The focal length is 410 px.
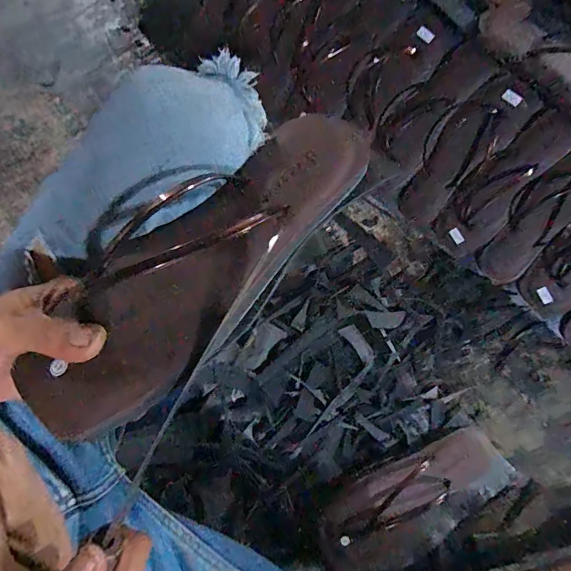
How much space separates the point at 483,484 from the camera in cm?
57.0

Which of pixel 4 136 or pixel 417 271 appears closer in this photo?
pixel 417 271

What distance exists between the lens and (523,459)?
586mm

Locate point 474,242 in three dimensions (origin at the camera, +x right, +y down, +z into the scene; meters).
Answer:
(0.293, -0.067, 0.642)

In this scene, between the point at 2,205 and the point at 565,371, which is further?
the point at 2,205

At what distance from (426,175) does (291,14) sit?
331 millimetres

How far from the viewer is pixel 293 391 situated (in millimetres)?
604

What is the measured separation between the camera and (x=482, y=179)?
0.634 meters

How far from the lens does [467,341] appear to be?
2.063 feet

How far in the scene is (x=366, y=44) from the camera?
64.4 centimetres

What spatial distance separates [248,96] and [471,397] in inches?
21.02

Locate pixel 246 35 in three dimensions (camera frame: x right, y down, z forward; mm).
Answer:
(-64, -409, 684)

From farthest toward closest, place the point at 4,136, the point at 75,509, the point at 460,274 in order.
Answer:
the point at 4,136, the point at 460,274, the point at 75,509

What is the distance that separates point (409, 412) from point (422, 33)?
1.821ft

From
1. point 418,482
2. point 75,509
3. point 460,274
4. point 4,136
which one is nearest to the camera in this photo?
point 75,509

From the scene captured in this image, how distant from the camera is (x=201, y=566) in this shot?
39.8cm

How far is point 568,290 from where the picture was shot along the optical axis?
0.602 metres

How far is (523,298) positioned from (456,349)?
0.420 feet

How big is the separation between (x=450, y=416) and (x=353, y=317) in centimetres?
19.8

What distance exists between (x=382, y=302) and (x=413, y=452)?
0.220m

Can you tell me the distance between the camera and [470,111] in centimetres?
62.4

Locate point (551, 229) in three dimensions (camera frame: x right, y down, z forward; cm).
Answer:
(38.2, -8.1, 59.4)

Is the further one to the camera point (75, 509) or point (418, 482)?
point (418, 482)
